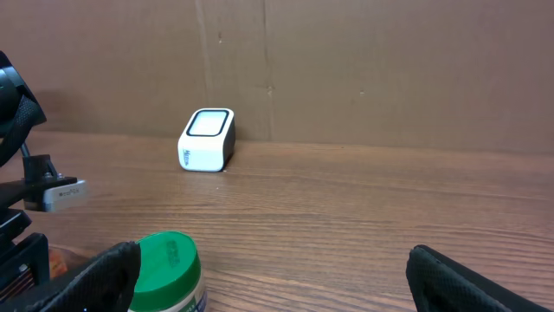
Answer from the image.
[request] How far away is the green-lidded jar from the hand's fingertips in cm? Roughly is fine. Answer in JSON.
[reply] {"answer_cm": 16}
